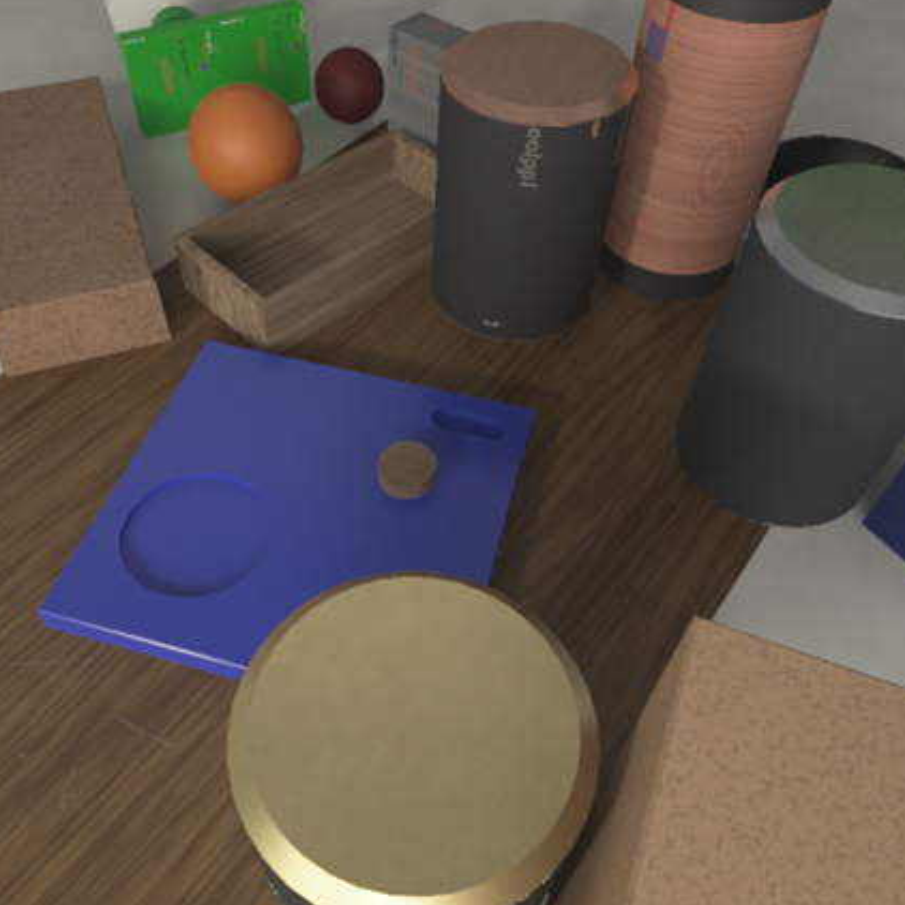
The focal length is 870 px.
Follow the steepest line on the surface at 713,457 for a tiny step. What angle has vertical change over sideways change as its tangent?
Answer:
90°.
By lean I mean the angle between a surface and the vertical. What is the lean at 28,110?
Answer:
90°.
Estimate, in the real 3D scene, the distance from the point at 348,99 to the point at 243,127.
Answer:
9 centimetres.
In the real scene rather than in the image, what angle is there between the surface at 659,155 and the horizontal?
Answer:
90°.
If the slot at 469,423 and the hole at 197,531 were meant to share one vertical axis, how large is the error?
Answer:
11 centimetres.
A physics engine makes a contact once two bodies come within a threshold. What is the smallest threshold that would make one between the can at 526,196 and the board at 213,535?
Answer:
4 centimetres.
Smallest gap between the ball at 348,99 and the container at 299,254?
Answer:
5 centimetres.
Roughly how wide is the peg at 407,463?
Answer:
2 centimetres.
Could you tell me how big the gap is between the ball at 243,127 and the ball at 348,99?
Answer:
4 centimetres.
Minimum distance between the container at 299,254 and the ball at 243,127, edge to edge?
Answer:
1 centimetre.
